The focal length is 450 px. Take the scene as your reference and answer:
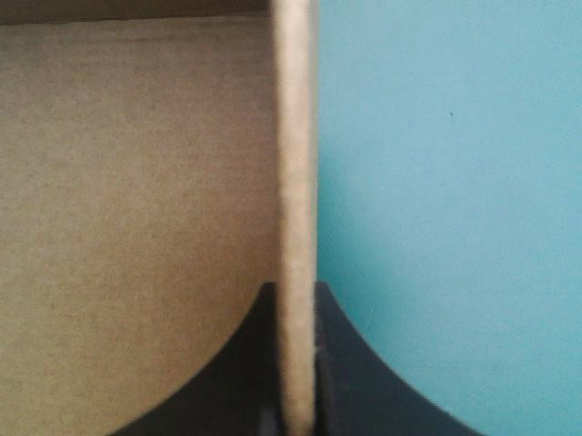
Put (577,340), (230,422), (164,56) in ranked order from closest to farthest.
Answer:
(230,422) → (164,56) → (577,340)

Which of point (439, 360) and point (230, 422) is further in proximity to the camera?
point (439, 360)

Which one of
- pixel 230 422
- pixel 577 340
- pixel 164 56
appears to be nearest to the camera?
pixel 230 422

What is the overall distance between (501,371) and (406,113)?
156 mm

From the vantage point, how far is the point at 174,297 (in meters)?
0.162

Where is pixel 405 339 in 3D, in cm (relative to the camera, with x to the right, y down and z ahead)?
(6.6, 8.1, 25.8)

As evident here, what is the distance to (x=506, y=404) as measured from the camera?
249mm

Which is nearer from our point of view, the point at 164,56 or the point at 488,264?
the point at 164,56

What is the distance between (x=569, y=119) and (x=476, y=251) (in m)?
0.093

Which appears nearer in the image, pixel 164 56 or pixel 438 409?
pixel 438 409

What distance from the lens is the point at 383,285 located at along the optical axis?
0.861ft

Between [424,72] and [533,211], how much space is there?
102 mm

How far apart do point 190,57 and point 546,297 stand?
0.228 meters

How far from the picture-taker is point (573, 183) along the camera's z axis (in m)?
0.257

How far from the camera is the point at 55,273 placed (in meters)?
0.163

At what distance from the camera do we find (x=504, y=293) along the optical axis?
0.839 feet

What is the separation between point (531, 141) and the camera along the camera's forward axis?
0.860 ft

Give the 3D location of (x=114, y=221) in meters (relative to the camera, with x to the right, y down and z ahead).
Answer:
(-0.062, 0.008, 0.158)

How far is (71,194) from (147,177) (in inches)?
1.10

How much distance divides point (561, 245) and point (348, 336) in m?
0.217

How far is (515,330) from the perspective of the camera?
0.253 metres

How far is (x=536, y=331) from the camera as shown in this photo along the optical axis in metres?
0.252

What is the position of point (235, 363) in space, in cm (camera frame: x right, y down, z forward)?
(-1.0, 2.9, 7.9)
